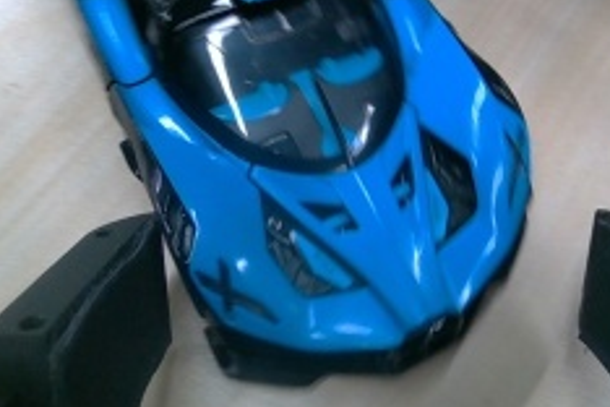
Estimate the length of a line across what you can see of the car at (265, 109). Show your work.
Physical size ≈ 5.5 cm
Edges: (134, 168), (449, 28)
Size in pixels = √((449 - 134)² + (168 - 28)²) = 345 px
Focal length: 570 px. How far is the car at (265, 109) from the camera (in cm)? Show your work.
Distance = focal length × physical size / size in pixels = 570 × 5.5 / 345 = 9.1 cm
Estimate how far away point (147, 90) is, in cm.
8.5
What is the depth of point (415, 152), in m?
0.086
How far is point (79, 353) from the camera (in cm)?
6.5
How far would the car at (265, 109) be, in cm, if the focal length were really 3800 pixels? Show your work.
Distance = focal length × physical size / size in pixels = 3800 × 5.5 / 345 = 60.6 cm
